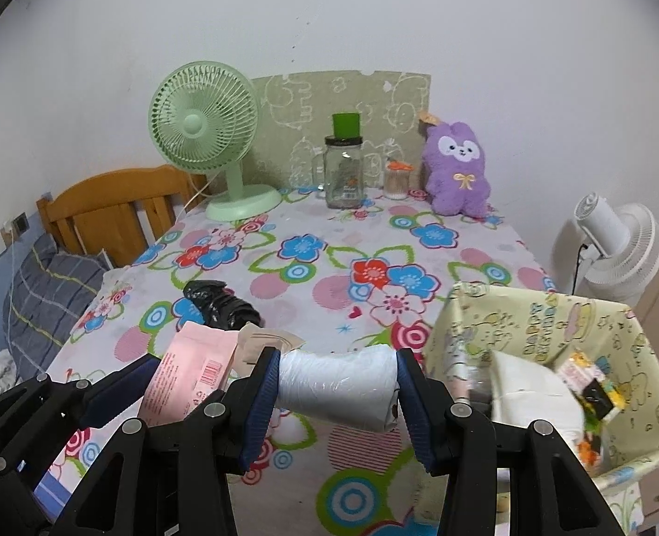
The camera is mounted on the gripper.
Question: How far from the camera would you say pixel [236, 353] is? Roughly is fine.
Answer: about 5 inches

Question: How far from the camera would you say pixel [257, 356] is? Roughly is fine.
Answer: about 5 inches

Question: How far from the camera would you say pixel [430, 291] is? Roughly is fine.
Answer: about 14 inches

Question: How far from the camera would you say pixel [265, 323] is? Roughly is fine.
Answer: about 12 inches

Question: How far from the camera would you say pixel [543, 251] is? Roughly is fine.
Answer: about 27 inches

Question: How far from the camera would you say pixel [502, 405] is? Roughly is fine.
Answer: about 6 inches

